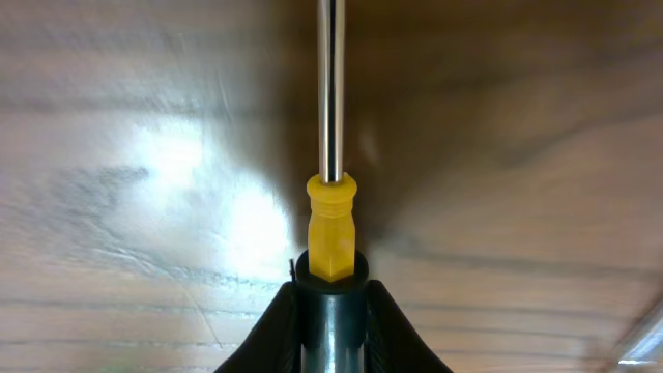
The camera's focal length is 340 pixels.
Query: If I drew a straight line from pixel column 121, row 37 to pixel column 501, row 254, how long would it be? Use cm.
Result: 12.5 cm.
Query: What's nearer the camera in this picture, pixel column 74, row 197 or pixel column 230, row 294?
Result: Pixel column 74, row 197.
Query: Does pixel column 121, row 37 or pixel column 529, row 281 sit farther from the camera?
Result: Pixel column 529, row 281.
